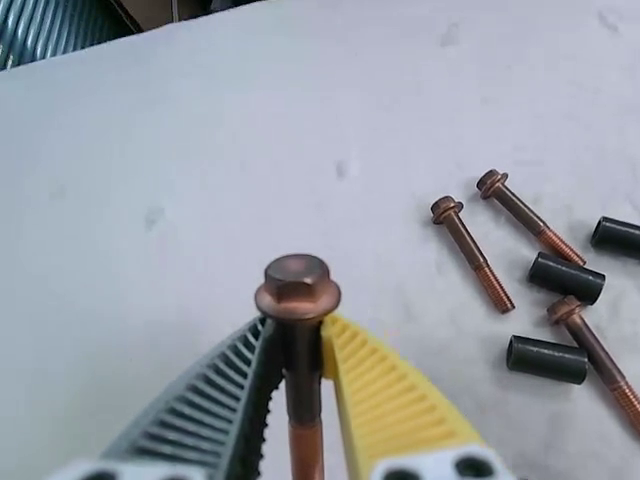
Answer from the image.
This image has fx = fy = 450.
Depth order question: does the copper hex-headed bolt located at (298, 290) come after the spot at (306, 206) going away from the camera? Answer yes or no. No
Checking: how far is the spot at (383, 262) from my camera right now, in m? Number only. 0.265
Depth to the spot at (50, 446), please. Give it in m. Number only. 0.260
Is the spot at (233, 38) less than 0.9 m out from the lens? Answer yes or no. Yes
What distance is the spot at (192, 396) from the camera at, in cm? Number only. 8.9
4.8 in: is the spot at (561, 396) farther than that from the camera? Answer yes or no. Yes
